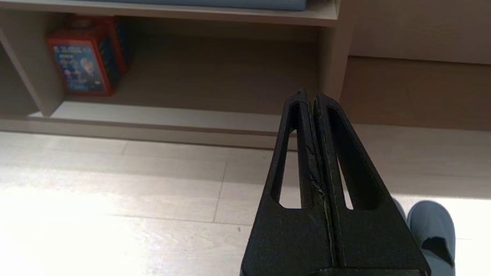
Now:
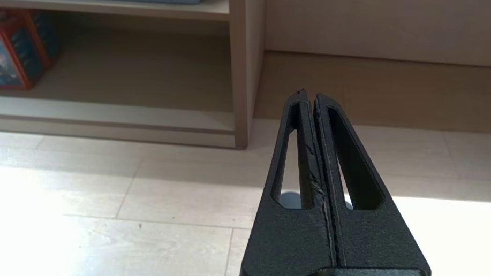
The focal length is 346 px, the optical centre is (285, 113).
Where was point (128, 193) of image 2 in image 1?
[220, 197]
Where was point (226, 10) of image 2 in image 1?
[334, 16]
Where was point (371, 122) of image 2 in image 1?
[445, 125]
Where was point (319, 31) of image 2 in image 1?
[381, 36]
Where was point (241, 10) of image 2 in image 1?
[349, 17]
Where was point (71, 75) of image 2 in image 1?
[147, 81]
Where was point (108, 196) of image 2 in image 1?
[202, 200]
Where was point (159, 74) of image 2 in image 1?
[233, 79]
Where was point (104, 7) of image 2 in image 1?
[212, 14]
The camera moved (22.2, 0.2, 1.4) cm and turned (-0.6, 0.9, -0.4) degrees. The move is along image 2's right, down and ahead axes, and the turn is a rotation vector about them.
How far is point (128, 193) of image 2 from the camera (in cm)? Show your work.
Same point in image 1: (220, 197)
Lens distortion: small
Corrected for the turn = (220, 197) rotated by (0.6, -0.9, 0.4) degrees = (214, 193)
Shift in x = 214 − 128 = 86 px
Pixels from centre = 214 − 285 = -71 px
Depth = (focal length × move right − pixels from centre × move ahead) / shift = (346 × 22.2 − (-71) × 1.4) / 86 = (7681.2 − (-99.4)) / 86 = 7780.6 / 86 = 90.5 cm
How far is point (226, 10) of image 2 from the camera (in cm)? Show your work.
Same point in image 1: (334, 16)
Lens distortion: small
Corrected for the turn = (334, 16) rotated by (0.6, -0.9, 0.4) degrees = (329, 13)
Shift in x = 329 − 226 = 103 px
Pixels from centre = 329 − 285 = 44 px
Depth = (focal length × move right − pixels from centre × move ahead) / shift = (346 × 22.2 − 44 × 1.4) / 103 = (7681.2 − 61.6) / 103 = 7619.6 / 103 = 74.0 cm
